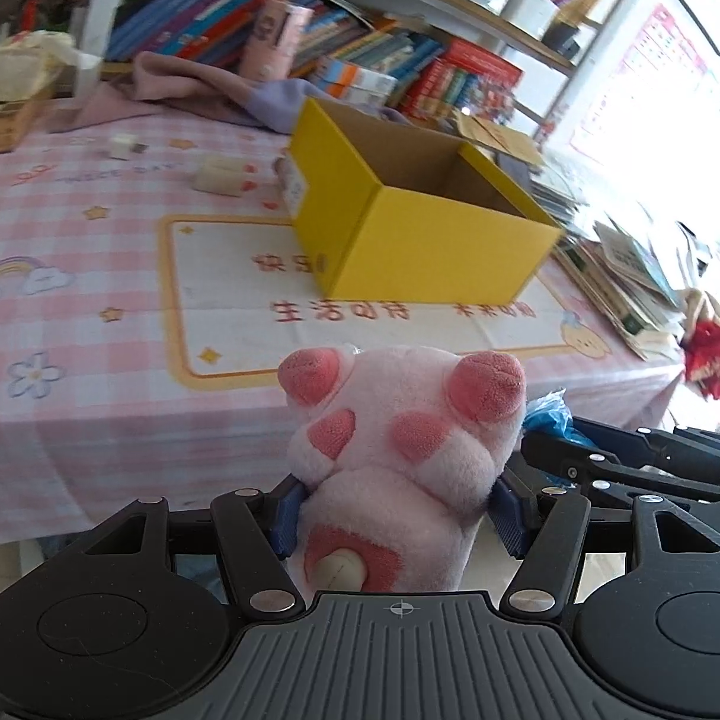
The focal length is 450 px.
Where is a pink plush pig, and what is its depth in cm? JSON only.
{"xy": [403, 446], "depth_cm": 11.6}
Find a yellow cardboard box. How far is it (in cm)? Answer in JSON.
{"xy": [403, 213], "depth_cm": 33.7}
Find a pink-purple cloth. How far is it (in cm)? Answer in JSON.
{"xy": [213, 93], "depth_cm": 52.3}
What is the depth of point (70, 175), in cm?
34.2
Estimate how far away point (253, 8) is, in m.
0.542
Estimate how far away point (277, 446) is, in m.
0.320
